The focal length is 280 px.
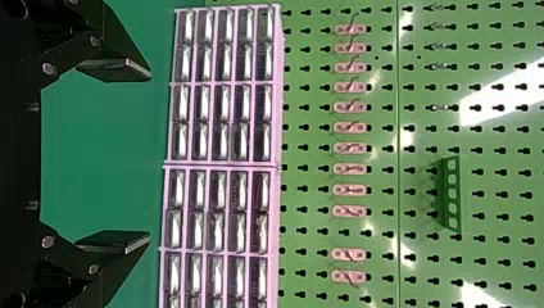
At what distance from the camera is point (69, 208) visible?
0.331 metres

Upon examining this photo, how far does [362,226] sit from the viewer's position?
0.642 meters

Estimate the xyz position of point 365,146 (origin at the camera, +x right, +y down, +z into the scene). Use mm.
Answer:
(217, -23, 655)

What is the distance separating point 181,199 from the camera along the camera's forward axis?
539mm

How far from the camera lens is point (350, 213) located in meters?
0.643

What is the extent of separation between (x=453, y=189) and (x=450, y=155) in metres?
0.080

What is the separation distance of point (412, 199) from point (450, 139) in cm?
16.6

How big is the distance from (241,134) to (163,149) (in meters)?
0.161

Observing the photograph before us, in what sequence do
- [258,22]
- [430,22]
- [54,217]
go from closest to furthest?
[54,217] < [258,22] < [430,22]

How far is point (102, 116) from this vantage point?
381 millimetres

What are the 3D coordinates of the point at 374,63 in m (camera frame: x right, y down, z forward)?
(0.245, -0.227, 0.671)

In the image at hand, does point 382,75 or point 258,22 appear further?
point 382,75

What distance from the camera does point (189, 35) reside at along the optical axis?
560mm

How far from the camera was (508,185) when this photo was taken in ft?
2.010

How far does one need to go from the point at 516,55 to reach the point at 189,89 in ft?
2.436

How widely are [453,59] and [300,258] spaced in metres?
0.594

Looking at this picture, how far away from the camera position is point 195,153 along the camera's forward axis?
551 mm

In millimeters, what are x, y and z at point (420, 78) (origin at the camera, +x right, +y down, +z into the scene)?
(349, -185, 655)

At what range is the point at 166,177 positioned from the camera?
1.798 ft

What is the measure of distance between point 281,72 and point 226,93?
0.539 feet

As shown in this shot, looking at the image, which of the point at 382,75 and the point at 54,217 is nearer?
the point at 54,217

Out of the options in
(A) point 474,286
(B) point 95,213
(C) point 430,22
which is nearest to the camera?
(B) point 95,213

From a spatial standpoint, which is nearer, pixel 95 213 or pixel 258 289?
pixel 95 213
